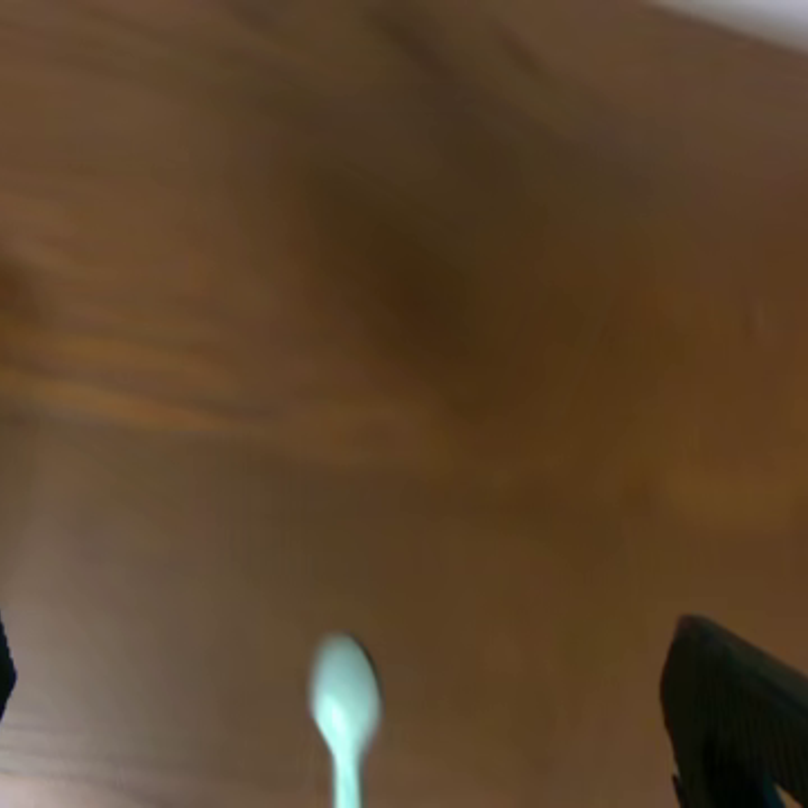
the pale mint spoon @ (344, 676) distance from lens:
37.0 centimetres
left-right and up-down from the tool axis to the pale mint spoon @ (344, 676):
right: 0.8 centimetres / down: 21.0 centimetres
